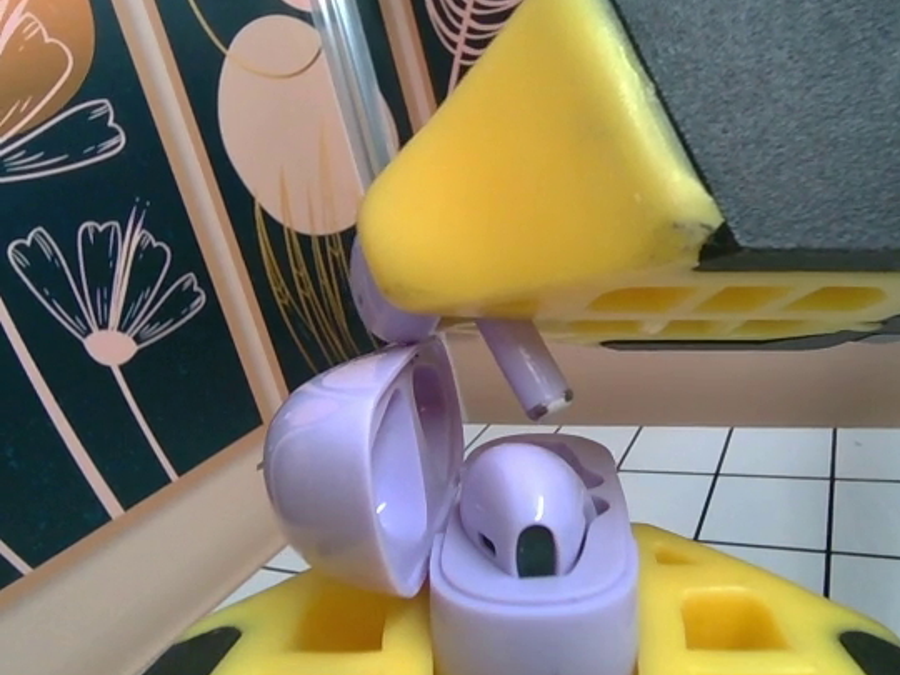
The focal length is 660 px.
Prompt: open gripper how much for the lilac earbud?
A: 2.7 centimeters B: 1.3 centimeters
Response: B

Prompt: What depth would a depth sensor at the camera report for the lilac charging case?
A: 3.0 centimeters B: 6.3 centimeters C: 13.2 centimeters D: 1.4 centimeters
Response: B

